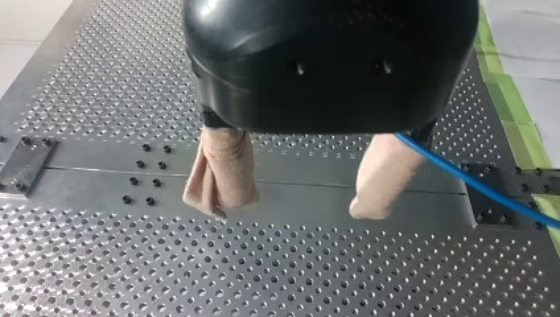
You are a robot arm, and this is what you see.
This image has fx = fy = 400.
camera range to pixel (242, 281) (centimeters)	46
deeper object, pixel (176, 189) vs pixel (412, 285)	pixel (176, 189)
closer to camera (pixel (425, 202) vs pixel (134, 283))	pixel (134, 283)
line length pixel (263, 161) to pixel (242, 281) (centimeters)	18
distance camera to pixel (263, 161) (centimeters)	57
